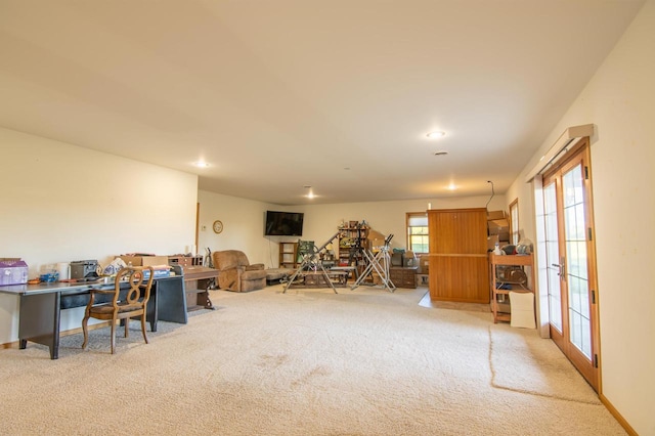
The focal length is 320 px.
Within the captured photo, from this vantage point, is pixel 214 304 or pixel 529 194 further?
pixel 214 304

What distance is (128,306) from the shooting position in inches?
148

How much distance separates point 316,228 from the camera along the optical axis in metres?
11.0

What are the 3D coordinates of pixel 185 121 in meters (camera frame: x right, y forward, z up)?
(-1.54, 3.50, 1.05)

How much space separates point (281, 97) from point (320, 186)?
4.68 m

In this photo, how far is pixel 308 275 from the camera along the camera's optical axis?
8688 mm

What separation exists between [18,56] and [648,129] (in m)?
4.03

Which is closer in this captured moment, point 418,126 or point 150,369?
point 150,369

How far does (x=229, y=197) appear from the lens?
9102mm

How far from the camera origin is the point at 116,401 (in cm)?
243

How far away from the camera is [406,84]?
8.64 ft

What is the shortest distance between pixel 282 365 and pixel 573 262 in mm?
3043

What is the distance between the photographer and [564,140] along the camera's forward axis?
8.96ft

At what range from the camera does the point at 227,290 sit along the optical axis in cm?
795

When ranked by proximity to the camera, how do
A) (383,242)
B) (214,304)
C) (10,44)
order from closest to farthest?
(10,44)
(214,304)
(383,242)

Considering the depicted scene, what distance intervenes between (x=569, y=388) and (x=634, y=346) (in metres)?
0.93

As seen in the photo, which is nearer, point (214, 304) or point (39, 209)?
point (39, 209)

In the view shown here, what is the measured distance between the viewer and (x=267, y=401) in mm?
2430

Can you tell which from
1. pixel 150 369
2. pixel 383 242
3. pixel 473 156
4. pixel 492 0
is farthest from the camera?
pixel 383 242

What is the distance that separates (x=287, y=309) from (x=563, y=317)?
401cm

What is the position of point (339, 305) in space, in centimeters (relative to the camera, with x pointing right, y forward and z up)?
(22, 614, -166)

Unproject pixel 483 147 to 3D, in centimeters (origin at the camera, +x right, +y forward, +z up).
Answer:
(211, 437, 95)

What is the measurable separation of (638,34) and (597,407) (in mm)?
2484
